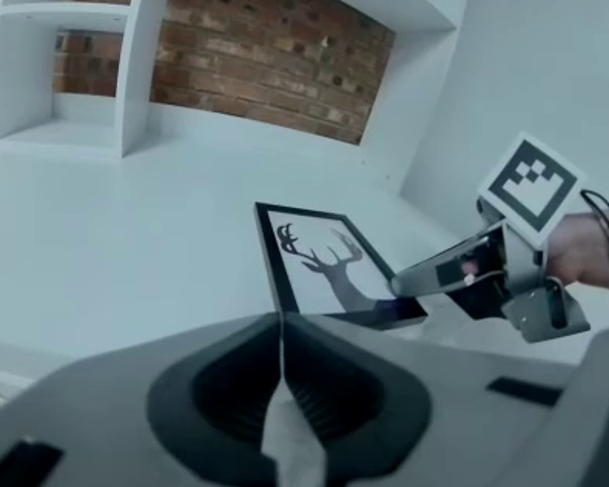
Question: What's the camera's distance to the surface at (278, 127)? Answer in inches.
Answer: It's 24.4 inches away.

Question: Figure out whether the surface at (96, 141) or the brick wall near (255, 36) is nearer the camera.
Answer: It looks like the surface at (96, 141) is nearer.

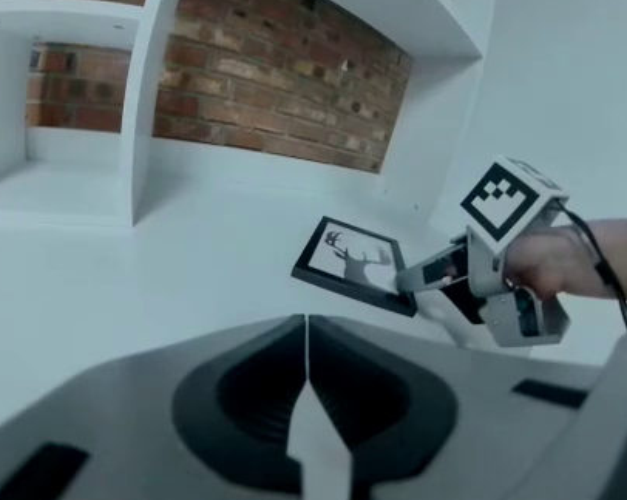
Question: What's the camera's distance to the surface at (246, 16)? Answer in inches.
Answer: It's 14.3 inches away.

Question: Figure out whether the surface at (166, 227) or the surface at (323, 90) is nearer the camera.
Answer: It looks like the surface at (166, 227) is nearer.

